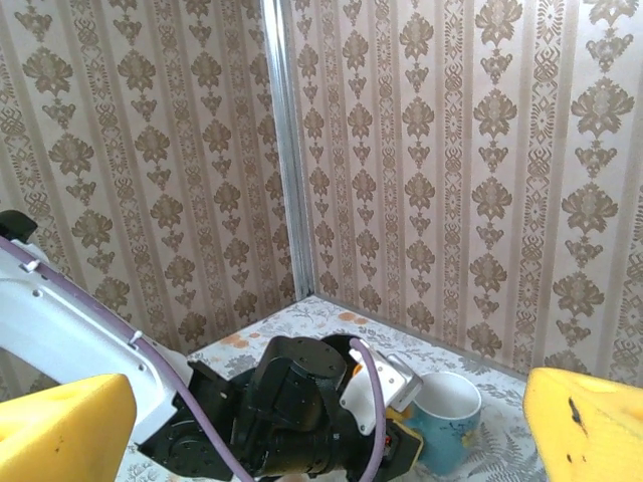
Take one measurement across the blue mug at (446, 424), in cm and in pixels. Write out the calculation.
Real size: about 8.1 cm
Opposite edges: (412, 413), (474, 433)
Size in pixels = sqrt((474 - 412)^2 + (433 - 413)^2) = 65 px
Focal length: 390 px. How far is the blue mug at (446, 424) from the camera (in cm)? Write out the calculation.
Distance from the camera = focal length * real size / size in pixels = 390 * 8.1 / 65 = 48.6 cm
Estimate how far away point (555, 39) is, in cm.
52.3
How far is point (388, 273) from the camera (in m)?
0.870
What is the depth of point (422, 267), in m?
0.796
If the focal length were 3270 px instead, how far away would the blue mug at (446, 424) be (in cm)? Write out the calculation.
Distance from the camera = focal length * real size / size in pixels = 3270 * 8.1 / 65 = 407.5 cm
